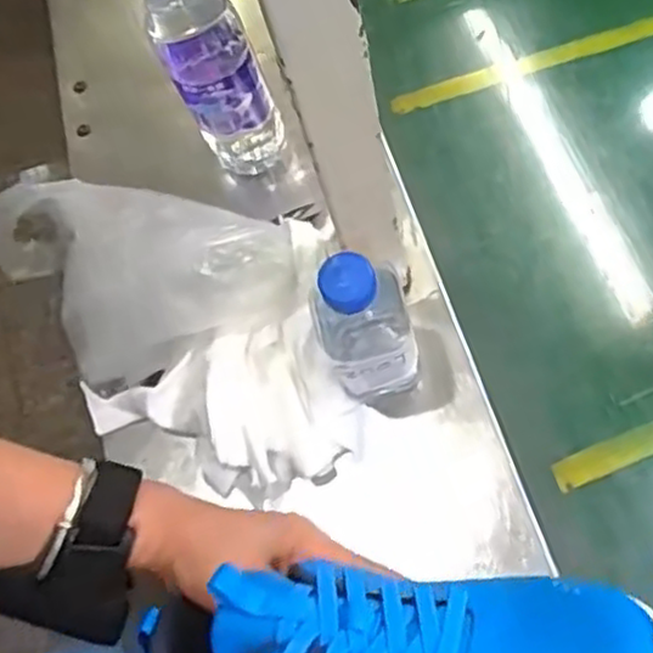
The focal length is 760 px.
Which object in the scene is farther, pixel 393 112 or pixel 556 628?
pixel 393 112

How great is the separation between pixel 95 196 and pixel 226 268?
0.548ft

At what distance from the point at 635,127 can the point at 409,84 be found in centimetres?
21.4

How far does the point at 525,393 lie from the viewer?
1.894ft

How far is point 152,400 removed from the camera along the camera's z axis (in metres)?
0.59

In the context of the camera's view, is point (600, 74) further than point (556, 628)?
Yes

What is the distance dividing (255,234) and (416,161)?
0.19 metres

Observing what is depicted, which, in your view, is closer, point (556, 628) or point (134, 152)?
point (556, 628)

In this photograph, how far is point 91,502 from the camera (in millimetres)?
423

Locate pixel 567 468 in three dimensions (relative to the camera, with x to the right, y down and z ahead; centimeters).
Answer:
(17.4, 9.8, 55.6)

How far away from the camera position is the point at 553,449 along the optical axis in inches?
22.13

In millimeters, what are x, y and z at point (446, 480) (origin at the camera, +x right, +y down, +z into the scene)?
(85, 100, 546)

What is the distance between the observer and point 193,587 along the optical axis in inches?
17.08

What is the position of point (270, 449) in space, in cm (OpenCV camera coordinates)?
(-3.3, 7.6, 54.9)

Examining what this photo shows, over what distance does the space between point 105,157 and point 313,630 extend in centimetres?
48.7

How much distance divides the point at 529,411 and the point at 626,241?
0.531 feet

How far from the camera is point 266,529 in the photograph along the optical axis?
0.44 m

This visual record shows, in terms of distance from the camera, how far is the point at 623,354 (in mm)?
570

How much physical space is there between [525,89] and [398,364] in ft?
1.04

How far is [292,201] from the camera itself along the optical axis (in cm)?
64.5

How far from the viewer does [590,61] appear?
0.67 meters
